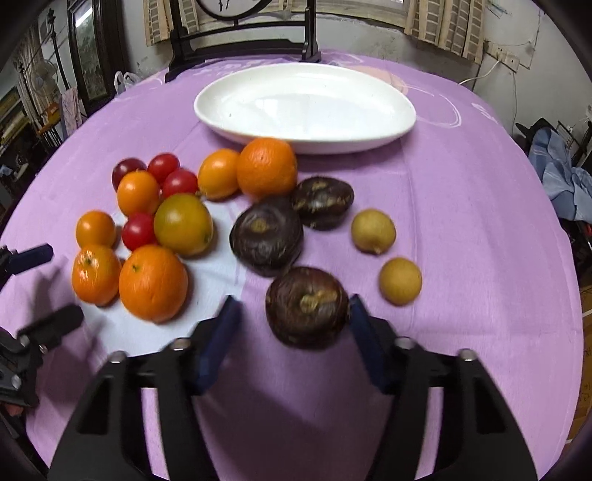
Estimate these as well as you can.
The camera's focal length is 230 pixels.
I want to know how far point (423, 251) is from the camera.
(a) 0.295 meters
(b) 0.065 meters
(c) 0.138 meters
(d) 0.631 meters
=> c
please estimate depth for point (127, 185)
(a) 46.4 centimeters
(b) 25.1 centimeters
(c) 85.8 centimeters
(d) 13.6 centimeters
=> d
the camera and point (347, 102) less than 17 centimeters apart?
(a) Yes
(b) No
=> b
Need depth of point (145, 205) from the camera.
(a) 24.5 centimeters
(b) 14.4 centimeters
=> b
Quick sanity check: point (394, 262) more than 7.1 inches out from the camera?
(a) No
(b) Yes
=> a
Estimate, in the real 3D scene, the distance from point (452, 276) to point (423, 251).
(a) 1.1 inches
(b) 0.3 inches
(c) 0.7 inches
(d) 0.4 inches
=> a
